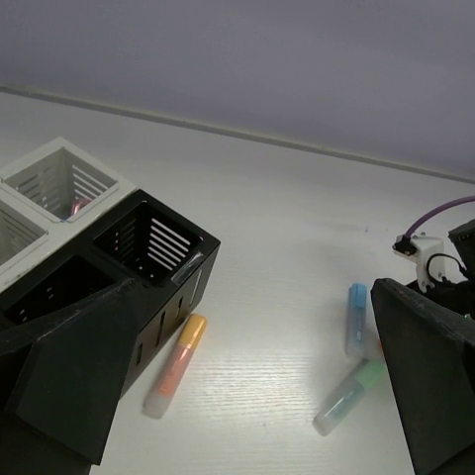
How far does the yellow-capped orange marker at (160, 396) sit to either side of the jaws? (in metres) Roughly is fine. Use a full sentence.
The TCP must translate sideways to align with the yellow-capped orange marker at (160, 396), by 0.11 m left.
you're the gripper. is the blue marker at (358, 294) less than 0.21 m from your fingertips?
No
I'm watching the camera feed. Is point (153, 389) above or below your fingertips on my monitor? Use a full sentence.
Point (153, 389) appears below the fingertips in the photo.
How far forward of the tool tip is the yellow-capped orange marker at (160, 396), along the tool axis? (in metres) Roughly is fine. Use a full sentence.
To be level with the yellow-capped orange marker at (160, 396), the gripper must still advance 0.05 m.
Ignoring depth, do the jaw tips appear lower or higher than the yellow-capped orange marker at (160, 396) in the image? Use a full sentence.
The jaw tips are higher in the image.
